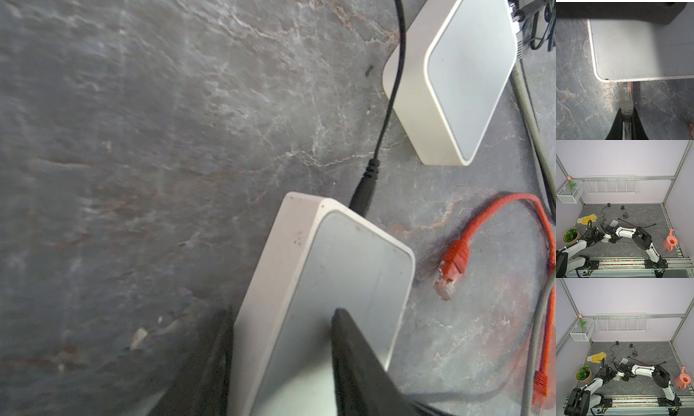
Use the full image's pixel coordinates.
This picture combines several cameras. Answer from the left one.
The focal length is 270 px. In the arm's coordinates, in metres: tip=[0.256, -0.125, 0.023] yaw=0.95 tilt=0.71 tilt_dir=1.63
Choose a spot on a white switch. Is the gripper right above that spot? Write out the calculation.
White switch: at (343, 255)
Where the gripper would land: (273, 329)
Gap right in the image ≈ 0.019 m
Gap up in the image ≈ 0.026 m
Image right, in the arm's axes = (cos(yaw), sin(yaw)) = (cos(0.95), sin(0.95)) = (0.582, 0.813)
Image up, in the arm's axes = (-sin(yaw), cos(yaw)) = (-0.813, 0.582)
Move = gap right × image right + gap up × image up = 0.019 × (0.582, 0.813) + 0.026 × (-0.813, 0.582) = (-0.010, 0.031) m
Target = tip + move = (0.256, -0.125) + (-0.010, 0.031) = (0.246, -0.094) m
Distance to move = √((-0.010)² + 0.031²) = 0.033 m
Lined up (within 0.02 m)? 0.033 ≥ 0.02, so no
